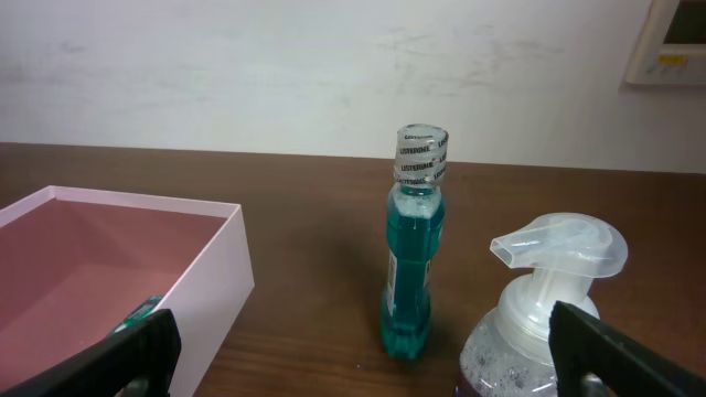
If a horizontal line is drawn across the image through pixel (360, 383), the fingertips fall above it.
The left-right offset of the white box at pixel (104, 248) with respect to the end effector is 0.250 m left.
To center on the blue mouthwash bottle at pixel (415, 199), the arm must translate right.
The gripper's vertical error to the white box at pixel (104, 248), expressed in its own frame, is 0.125 m down.
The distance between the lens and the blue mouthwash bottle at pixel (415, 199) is 0.217 m.
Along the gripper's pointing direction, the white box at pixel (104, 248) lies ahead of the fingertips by 0.232 m.
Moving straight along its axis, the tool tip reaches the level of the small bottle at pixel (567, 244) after 0.047 m.
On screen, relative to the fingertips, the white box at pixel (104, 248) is higher.
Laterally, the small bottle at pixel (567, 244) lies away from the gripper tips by 0.085 m right.
